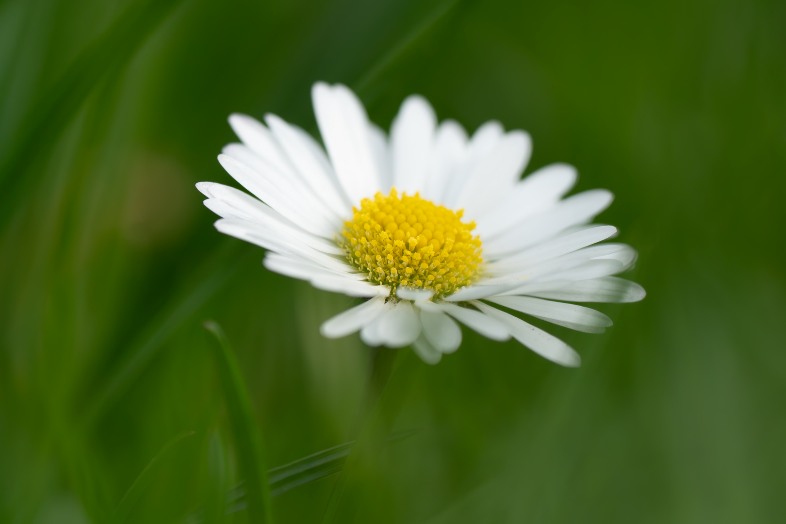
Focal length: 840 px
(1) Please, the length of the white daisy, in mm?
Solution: 24 mm
